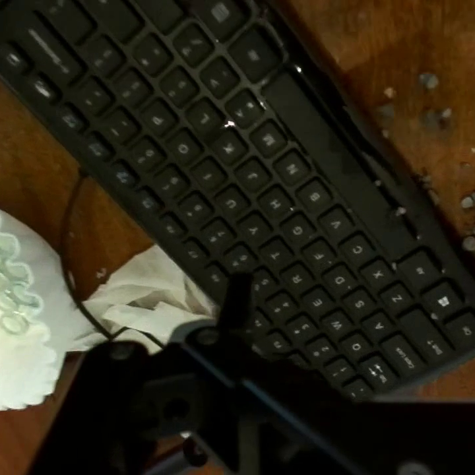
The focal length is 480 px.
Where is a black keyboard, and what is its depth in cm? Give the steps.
Pixel: (181, 91)
Opposite edges: (148, 233), (326, 67)
Size in the image = √((326 − 148)² + (233 − 67)²) = 243 px
Real size ≈ 13.3 cm
Distance = focal length × real size / size in the image = 480 × 13.3 / 243 = 26.3 cm
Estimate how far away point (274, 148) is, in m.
0.25
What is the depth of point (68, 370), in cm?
34.9
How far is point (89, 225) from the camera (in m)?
0.31
